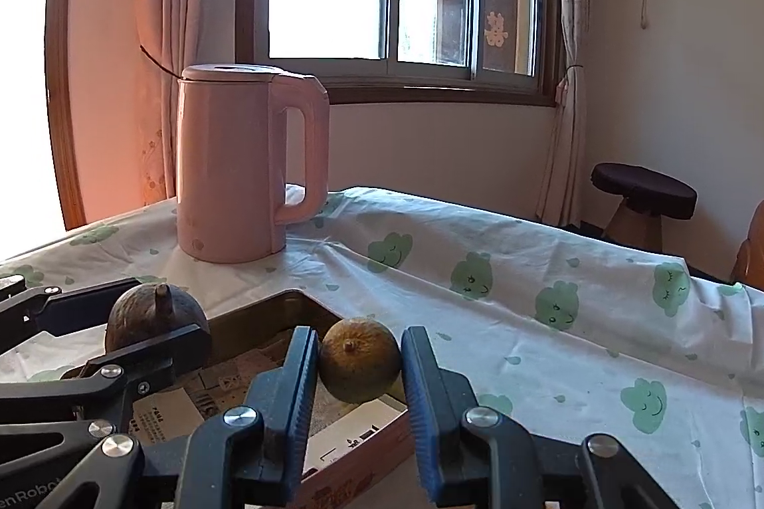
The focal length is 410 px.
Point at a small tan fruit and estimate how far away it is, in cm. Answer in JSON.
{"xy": [359, 361], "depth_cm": 10.9}
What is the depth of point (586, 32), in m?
1.817
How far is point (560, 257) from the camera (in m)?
0.370
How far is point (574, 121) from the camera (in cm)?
197.8
